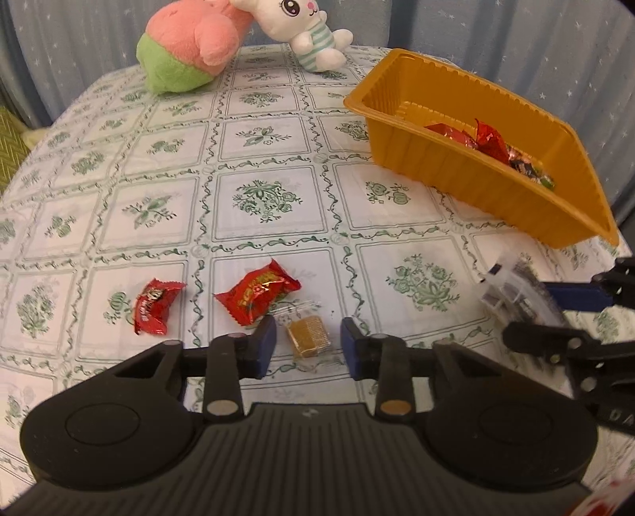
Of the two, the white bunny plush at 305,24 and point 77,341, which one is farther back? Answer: the white bunny plush at 305,24
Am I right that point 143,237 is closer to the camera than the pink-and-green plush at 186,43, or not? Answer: yes
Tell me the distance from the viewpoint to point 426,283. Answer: about 19.1 cm
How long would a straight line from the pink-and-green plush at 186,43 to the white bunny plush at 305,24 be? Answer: about 16.3 cm
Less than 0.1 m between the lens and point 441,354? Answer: yes
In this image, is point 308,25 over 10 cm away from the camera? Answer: yes
